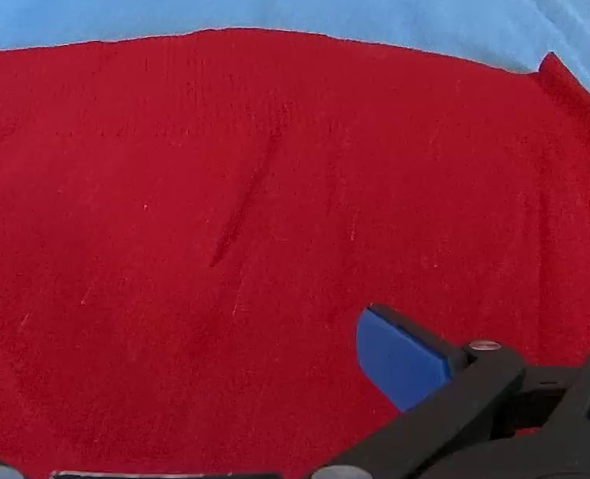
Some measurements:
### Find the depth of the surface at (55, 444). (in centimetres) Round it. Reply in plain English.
The surface at (55, 444) sits about 16 cm away.

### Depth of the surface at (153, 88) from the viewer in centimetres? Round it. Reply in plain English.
Somewhere near 26 cm.

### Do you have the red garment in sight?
yes

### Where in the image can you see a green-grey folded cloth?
I don't see the green-grey folded cloth anywhere in the frame.

